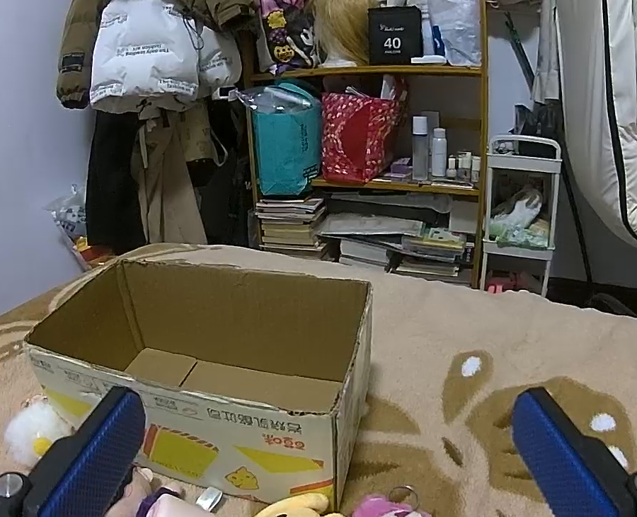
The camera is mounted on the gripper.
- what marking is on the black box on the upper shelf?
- The number 40 in white
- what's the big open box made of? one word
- Cardboard
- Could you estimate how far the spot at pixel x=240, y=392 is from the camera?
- 0.381 meters
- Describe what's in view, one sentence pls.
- An open, empty box sits on a beige and brown blanket with small plush toys in front of it, two blue gripper fingers at the sides, and a cluttered shelf and hanging clothes behind.
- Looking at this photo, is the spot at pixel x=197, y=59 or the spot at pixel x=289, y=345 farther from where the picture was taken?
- the spot at pixel x=197, y=59
